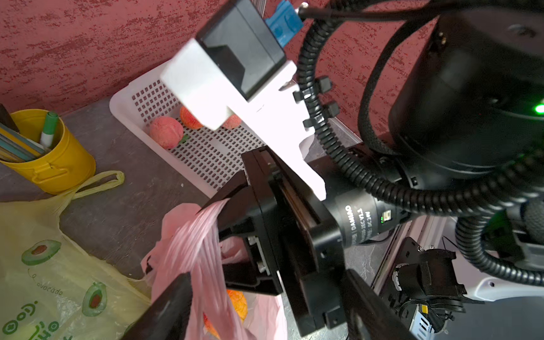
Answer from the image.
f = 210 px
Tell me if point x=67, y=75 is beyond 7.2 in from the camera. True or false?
true
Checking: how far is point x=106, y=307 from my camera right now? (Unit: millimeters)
319 mm
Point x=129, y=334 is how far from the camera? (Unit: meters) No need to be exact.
0.06 m
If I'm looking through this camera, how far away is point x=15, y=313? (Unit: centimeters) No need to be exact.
28 cm
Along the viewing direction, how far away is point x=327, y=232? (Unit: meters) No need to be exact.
0.09 m
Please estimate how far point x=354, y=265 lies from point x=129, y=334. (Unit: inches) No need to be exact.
20 in
